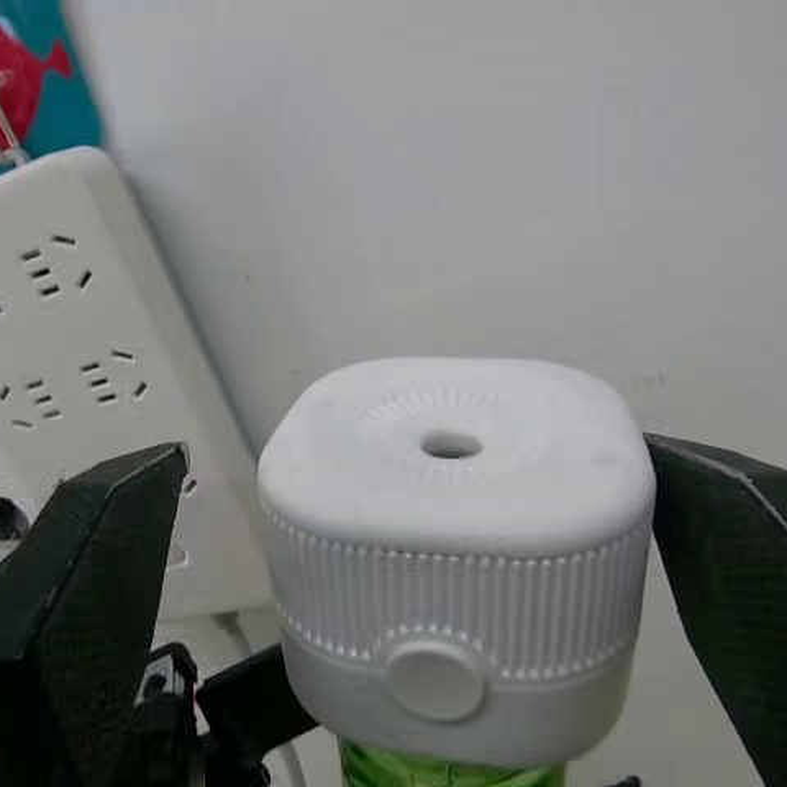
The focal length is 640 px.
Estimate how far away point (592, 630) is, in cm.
7.5
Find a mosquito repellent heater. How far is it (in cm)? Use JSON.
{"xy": [458, 504], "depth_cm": 7.3}
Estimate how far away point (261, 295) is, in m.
0.224
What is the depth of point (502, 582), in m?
0.072
